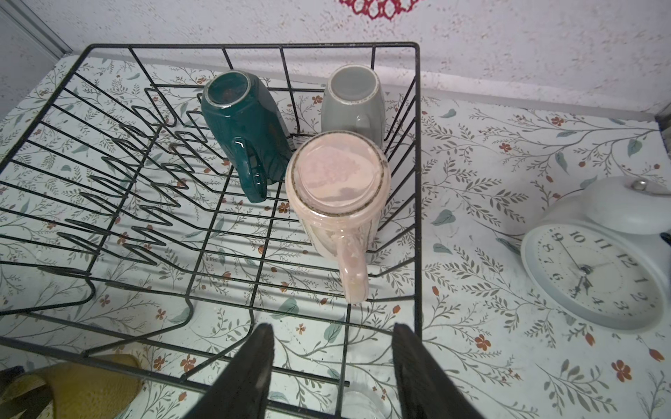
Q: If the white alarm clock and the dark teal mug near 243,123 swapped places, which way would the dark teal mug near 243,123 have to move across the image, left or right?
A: Right
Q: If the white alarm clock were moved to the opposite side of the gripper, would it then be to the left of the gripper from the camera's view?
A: Yes
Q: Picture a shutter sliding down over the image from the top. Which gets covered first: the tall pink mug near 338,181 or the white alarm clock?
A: The tall pink mug
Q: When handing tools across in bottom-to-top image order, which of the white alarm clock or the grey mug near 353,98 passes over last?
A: The grey mug
